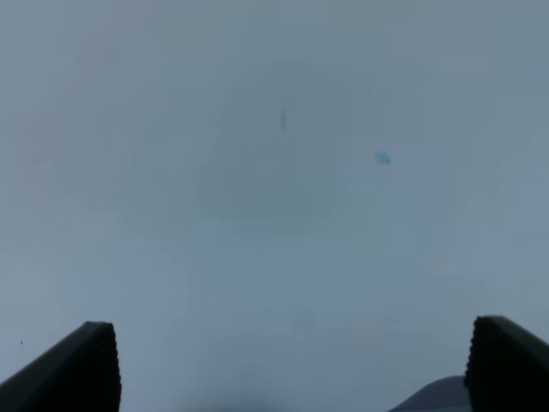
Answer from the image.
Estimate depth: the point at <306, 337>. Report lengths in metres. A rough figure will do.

I'd estimate 0.38 m.

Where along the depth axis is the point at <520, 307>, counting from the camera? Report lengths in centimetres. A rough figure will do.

39 cm or so.

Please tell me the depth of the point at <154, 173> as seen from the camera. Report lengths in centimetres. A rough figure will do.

Looks like 35 cm.

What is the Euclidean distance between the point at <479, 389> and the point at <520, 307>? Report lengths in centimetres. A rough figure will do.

approx 31 cm

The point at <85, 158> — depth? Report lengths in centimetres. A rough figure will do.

The point at <85, 158> sits about 35 cm away.

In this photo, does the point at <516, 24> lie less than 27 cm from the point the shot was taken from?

No.

